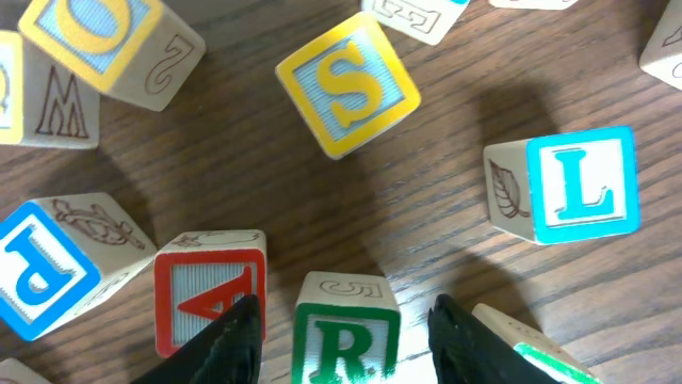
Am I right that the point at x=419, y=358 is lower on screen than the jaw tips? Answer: yes
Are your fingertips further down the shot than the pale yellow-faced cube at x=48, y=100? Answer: yes
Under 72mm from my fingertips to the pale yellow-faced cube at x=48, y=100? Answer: no
